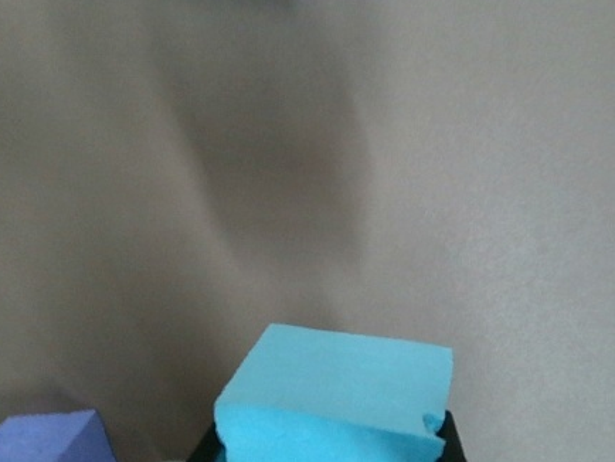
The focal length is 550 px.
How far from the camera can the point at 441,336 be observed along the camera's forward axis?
29.5cm

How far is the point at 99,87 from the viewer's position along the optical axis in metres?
0.28

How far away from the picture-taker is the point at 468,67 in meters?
0.25

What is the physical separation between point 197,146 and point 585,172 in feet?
0.62

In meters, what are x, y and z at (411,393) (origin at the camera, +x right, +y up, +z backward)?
(0.027, -0.042, -0.139)

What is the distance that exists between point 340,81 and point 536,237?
12.5cm

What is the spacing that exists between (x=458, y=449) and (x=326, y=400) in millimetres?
35

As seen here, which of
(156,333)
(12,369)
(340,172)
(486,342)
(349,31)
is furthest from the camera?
(12,369)

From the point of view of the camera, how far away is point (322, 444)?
0.13 metres

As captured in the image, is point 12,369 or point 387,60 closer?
point 387,60

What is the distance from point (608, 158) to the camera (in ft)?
0.82

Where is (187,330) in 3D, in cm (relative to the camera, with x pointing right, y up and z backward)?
(-6.6, -5.6, -31.5)

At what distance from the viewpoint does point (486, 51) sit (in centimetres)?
24.4

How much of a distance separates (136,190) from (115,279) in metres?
0.05

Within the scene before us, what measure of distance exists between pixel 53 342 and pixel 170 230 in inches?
4.09

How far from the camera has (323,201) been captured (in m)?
0.28

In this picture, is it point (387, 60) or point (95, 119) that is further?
point (95, 119)

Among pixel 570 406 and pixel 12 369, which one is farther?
pixel 12 369

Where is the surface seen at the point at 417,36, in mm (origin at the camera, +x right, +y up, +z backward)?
(50, 88, -246)

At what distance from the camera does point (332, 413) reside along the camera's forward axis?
5.12 inches

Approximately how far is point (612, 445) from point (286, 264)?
0.22 meters

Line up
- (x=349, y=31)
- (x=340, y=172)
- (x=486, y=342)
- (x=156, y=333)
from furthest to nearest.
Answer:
(x=156, y=333) → (x=486, y=342) → (x=340, y=172) → (x=349, y=31)

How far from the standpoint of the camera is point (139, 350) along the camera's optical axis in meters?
0.32
